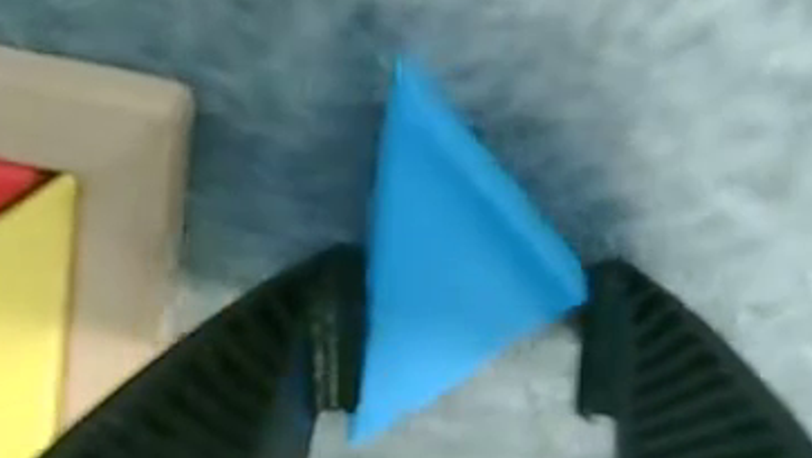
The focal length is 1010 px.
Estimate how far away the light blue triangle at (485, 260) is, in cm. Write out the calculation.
Physical size ≈ 2.5 cm
Endpoints: (365, 249), (582, 270)
Apparent size = √((582 − 365)² + (270 − 249)²) = 218 px
Depth = focal length × physical size / apparent size = 1010 × 2.5 / 218 = 11.6 cm
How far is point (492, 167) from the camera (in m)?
0.111
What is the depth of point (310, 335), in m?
0.109
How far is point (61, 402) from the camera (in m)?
0.118
